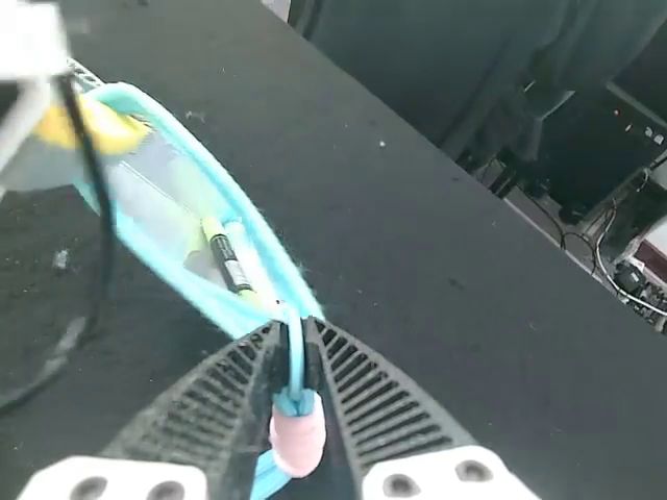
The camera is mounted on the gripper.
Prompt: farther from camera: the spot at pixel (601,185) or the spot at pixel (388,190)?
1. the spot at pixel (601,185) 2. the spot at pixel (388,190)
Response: 1.

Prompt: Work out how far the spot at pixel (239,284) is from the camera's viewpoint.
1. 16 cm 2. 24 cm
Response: 1.

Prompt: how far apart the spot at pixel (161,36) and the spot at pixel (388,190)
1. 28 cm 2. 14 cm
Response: 1.

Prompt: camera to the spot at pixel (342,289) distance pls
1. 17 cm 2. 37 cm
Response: 2.

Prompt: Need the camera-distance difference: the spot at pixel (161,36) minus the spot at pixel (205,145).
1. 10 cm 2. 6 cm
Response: 2.

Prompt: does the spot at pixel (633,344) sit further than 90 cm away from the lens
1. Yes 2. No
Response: 2.

